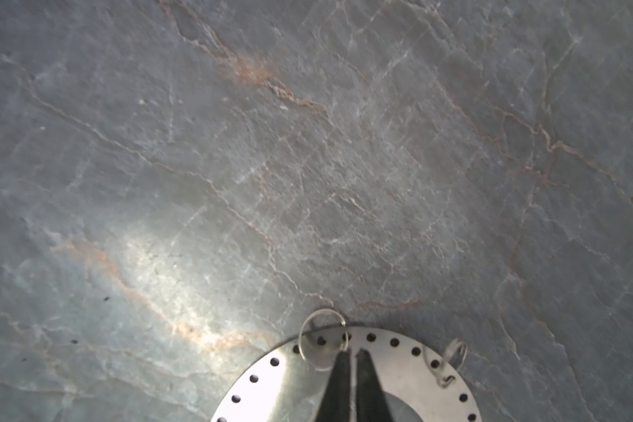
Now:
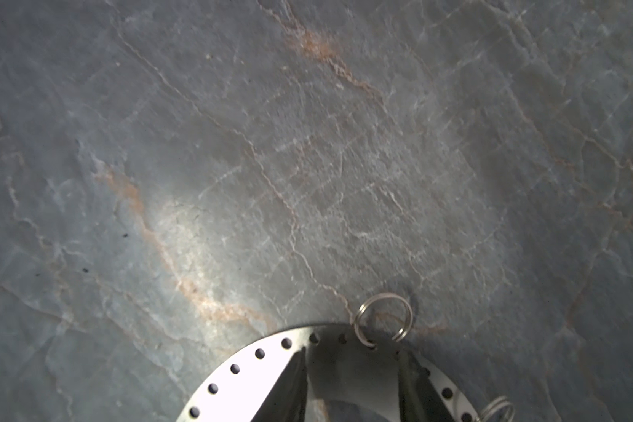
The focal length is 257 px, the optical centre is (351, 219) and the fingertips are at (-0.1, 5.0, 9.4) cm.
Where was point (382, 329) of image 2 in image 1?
[367, 316]
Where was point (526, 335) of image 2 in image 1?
[481, 288]
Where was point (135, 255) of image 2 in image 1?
[122, 314]
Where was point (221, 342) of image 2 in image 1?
[228, 367]
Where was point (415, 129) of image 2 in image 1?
[362, 135]
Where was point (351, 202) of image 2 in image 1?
[318, 214]
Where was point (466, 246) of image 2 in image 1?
[423, 229]
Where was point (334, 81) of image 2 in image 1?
[277, 103]
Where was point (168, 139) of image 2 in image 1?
[123, 196]
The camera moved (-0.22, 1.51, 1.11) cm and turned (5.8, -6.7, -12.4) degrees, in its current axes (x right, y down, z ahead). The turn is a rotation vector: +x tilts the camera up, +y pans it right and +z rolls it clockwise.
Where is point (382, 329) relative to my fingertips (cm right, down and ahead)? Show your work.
Same point in image 1: (367, 316)
Lens distortion: small
Without the rotation = (367, 316) rotated by (-5.8, 6.7, 12.4) degrees = (373, 353)
Parallax in y = 353 - 329 = 24 px
Pixels from centre = 353 - 219 = 134 px
Depth = (focal length × move down - pixels from centre × move ahead) / parallax = (257 × 1.51 - 134 × 1.11) / 24 = (388.07 - 148.74) / 24 = 239.33 / 24 = 10.0 cm
Right of the camera ≈ 1.2 cm
Down from the camera ≈ 4.0 cm
From the fingertips = (right, down, depth) - fingertips = (1.2, 4.0, 10.0) - (-0.1, 5.0, 9.4) = (1.3, -1.0, 0.6) cm
Between the fingers? maybe
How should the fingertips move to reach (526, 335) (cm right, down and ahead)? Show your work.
Same point in image 1: (481, 288)
Lens distortion: small
Without the rotation = (481, 288) rotated by (-5.8, 6.7, 12.4) degrees = (504, 356)
Parallax in x = 504 - 526 = -22 px
Pixels from centre = 504 - 351 = 153 px
Depth = (focal length × move right - pixels from centre × move ahead) / parallax = (257 × (-0.22) - 153 × 1.11) / (-22) = (-56.54 - 169.83) / (-22) = -226.37 / (-22) = 10.3 cm
Right of the camera ≈ 7.0 cm
Down from the camera ≈ 4.4 cm
From the fingertips = (right, down, depth) - fingertips = (7.0, 4.4, 10.3) - (-0.1, 5.0, 9.4) = (7.1, -0.6, 0.9) cm
Between the fingers? no
